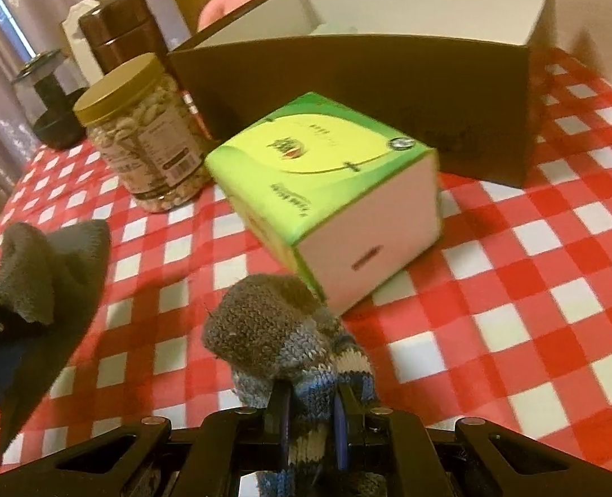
* **pixel (x=240, y=417) z-depth:** 9.6 cm
* **pixel (x=196, y=287)–pixel (x=161, y=10) distance:** 143.6 cm
* **d_depth(pixel (x=161, y=10), pixel (x=196, y=287)):** 100.3 cm
* **depth at pixel (x=486, y=185):** 30.3 cm
* **3D dist pixel (x=609, y=401) to pixel (x=240, y=417):** 20.0 cm
* **closer to camera (pixel (x=213, y=9) vs pixel (x=609, y=401)):** pixel (x=609, y=401)
* **pixel (x=148, y=151) distance from lens:** 35.9 cm
